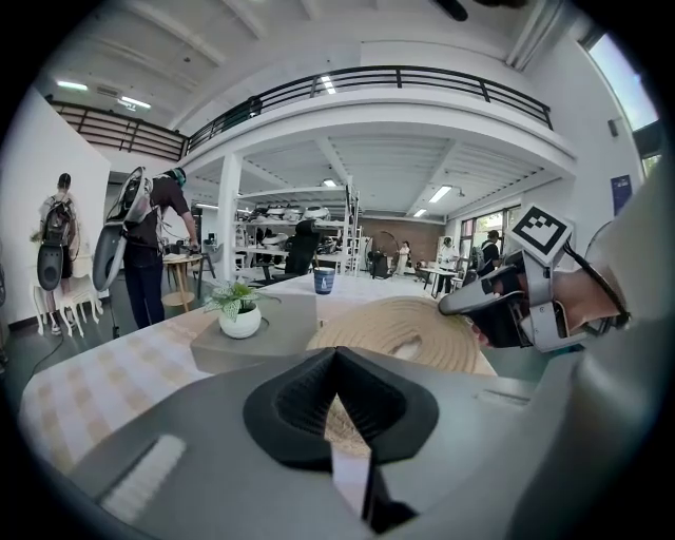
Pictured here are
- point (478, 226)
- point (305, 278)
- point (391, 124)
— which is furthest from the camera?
point (478, 226)

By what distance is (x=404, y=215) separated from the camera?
5.149 meters

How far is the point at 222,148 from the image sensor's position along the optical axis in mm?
2034

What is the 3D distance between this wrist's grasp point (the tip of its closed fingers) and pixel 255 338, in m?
0.168

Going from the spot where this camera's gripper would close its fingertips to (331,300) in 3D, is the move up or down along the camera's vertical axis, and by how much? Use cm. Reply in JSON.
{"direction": "down", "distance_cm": 5.1}

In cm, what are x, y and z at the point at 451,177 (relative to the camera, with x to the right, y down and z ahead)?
(248.7, -198.3, 273.1)

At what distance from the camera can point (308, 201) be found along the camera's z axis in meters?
2.530

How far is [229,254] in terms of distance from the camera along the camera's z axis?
2.359m

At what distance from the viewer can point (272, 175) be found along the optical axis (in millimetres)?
3571

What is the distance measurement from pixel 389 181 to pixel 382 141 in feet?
5.451

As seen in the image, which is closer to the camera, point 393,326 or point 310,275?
point 393,326

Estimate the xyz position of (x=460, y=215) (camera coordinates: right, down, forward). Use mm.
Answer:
(4103, -1777, 4385)

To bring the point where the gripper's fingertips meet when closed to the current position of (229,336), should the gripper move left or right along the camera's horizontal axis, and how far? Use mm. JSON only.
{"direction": "left", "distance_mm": 168}

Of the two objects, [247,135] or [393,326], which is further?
[247,135]

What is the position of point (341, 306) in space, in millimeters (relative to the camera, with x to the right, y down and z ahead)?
(12, 113, 468)

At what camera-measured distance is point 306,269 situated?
148.8cm

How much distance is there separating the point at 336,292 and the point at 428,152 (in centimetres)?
296.8

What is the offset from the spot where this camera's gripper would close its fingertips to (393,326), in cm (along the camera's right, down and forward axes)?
(7.2, 2.8, 10.1)

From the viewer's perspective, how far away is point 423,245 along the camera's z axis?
5144 millimetres

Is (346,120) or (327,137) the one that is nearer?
(346,120)

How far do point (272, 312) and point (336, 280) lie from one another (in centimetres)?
54.2

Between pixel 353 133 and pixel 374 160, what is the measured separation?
1272mm

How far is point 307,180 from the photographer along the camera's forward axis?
3.950m

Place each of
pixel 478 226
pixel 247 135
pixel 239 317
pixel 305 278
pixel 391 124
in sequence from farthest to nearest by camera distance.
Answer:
pixel 478 226 > pixel 247 135 > pixel 391 124 > pixel 305 278 > pixel 239 317

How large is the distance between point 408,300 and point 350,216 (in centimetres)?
171.5

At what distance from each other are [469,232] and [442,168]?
11.322 ft

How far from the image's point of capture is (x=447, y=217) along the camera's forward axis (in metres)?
4.731
